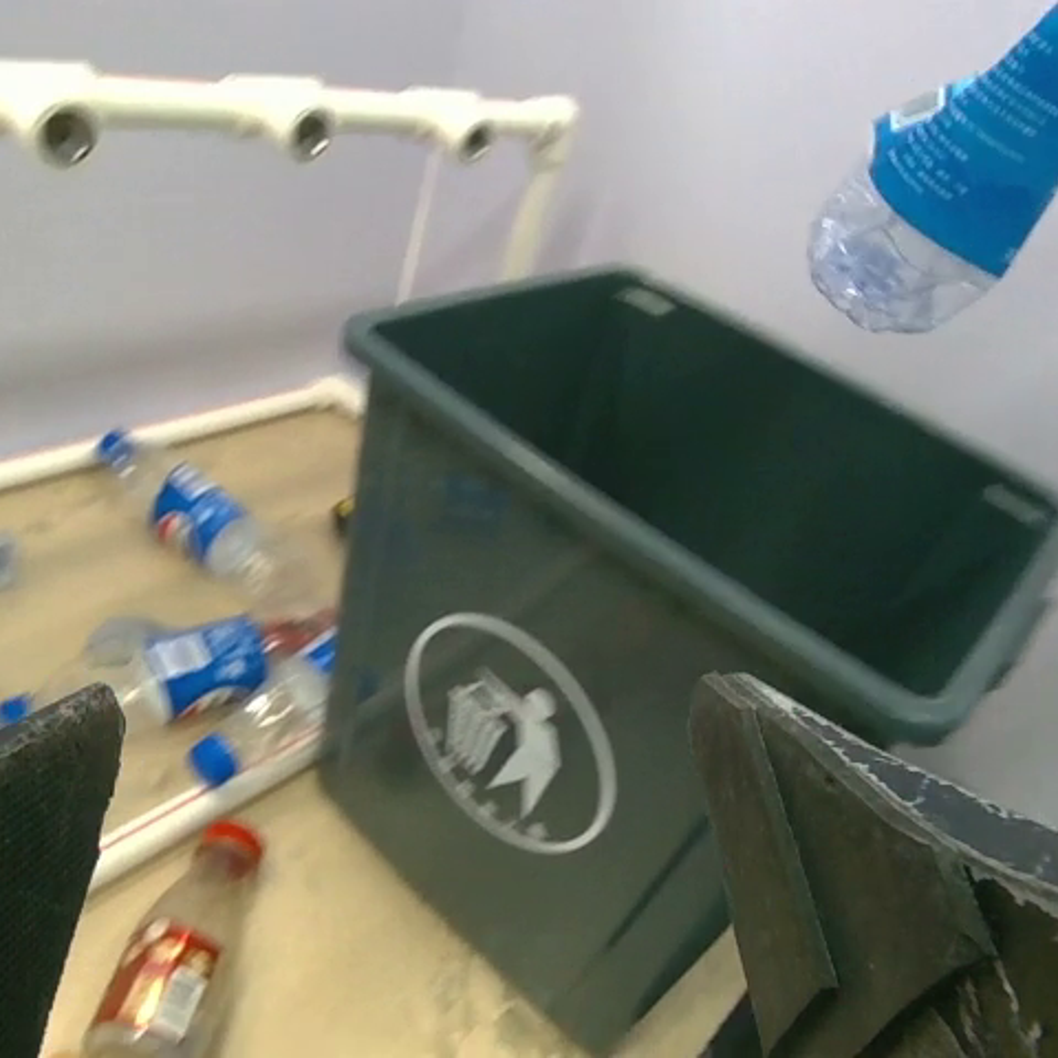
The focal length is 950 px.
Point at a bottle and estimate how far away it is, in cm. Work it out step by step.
Position in the image: (164, 1003)
Endpoints: (136, 927), (230, 971)
Apparent size = √((230 − 136)² + (971 − 927)²) = 104 px
True size ≈ 5.5 cm
Distance = focal length × true size / apparent size = 950 × 5.5 / 104 = 50.2 cm
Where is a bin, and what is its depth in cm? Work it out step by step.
Position in the image: (565, 391)
Endpoints: (358, 827), (811, 364)
Apparent size = √((811 − 358)² + (827 − 364)²) = 648 px
True size ≈ 40.7 cm
Distance = focal length × true size / apparent size = 950 × 40.7 / 648 = 59.7 cm
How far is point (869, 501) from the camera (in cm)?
57.4
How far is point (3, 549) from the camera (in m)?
0.721
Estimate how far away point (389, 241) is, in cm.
103.1
